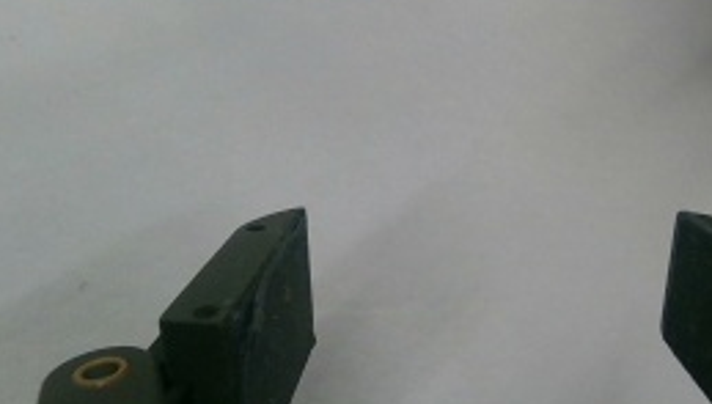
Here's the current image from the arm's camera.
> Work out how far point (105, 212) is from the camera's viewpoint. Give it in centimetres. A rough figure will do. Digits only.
14
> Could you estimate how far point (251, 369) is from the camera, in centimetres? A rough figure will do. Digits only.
7
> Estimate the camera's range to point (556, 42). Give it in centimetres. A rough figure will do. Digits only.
21
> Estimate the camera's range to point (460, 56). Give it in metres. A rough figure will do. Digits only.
0.19
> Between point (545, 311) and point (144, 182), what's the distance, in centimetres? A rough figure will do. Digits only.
11
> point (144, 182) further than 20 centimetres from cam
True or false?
false
